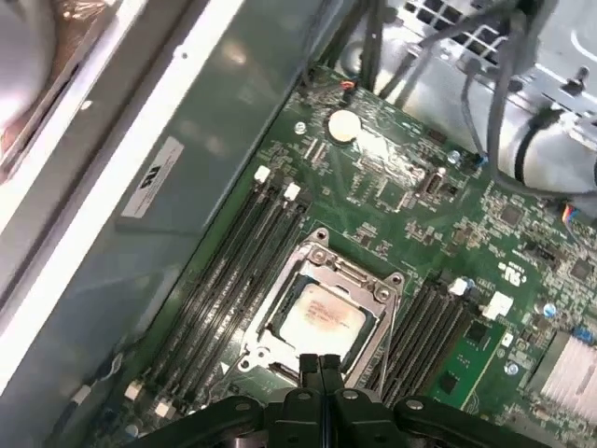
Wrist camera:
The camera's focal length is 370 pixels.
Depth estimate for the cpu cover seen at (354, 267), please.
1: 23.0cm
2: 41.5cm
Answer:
1
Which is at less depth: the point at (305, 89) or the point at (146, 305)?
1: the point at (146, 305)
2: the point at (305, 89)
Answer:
1
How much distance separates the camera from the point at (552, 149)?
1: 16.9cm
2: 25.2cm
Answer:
2
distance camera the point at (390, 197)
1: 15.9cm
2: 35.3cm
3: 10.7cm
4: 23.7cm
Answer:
4
